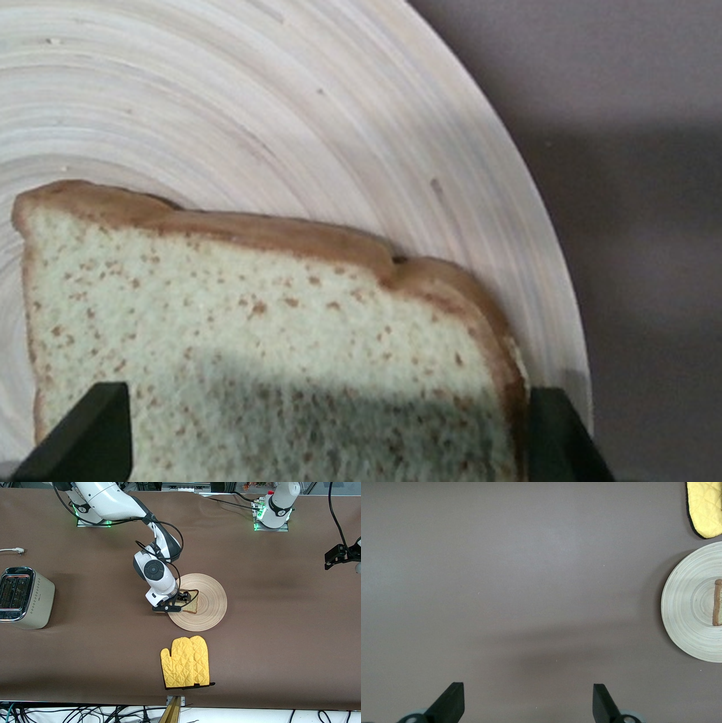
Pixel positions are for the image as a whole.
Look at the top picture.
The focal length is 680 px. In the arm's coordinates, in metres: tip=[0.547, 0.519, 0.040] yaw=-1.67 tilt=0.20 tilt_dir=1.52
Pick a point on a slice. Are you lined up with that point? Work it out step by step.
Slice: pixel (271, 370)
Where the gripper would land: (335, 402)
Offset right in the image ≈ -0.016 m
Offset up in the image ≈ 0.007 m
Image right, in the arm's axes = (cos(yaw), sin(yaw)) = (cos(-1.67), sin(-1.67)) = (-0.099, -0.995)
Image up, in the arm's axes = (-sin(yaw), cos(yaw)) = (0.995, -0.099)
Move = offset right × image right + offset up × image up = -0.016 × (-0.099, -0.995) + 0.007 × (0.995, -0.099) = (0.009, 0.015) m
Goal = tip + move = (0.547, 0.519) + (0.009, 0.015) = (0.556, 0.534) m
Distance to move = √(0.009² + 0.015²) = 0.017 m
Lined up (within 0.02 m)? 0.017 < 0.02, so yes
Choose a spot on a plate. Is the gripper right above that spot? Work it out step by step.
Plate: pixel (77, 82)
Where the gripper would land: (335, 402)
Offset right in the image ≈ -0.076 m
Offset up in the image ≈ 0.078 m
Image right, in the arm's axes = (cos(yaw), sin(yaw)) = (cos(-1.67), sin(-1.67)) = (-0.099, -0.995)
Image up, in the arm's axes = (-sin(yaw), cos(yaw)) = (0.995, -0.099)
Move = offset right × image right + offset up × image up = -0.076 × (-0.099, -0.995) + 0.078 × (0.995, -0.099) = (0.085, 0.068) m
Goal = tip + move = (0.547, 0.519) + (0.085, 0.068) = (0.632, 0.587) m
Distance to move = √(0.085² + 0.068²) = 0.109 m
Lined up (within 0.02 m)? 0.109 ≥ 0.02, so no
